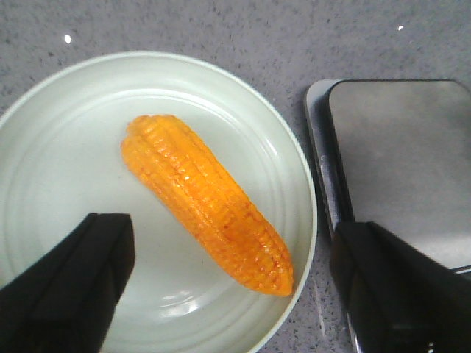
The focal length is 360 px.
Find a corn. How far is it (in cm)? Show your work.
Location: (207, 202)
Edge pixels: (134, 120), (292, 290)
Apparent size = √((292 − 134)² + (290 − 120)²) = 232 px
Real size ≈ 13.7 cm
Depth = focal length × real size / apparent size = 360 × 13.7 / 232 = 21.3 cm
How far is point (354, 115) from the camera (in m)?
0.27
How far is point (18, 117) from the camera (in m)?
0.20
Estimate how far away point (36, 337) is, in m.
0.07
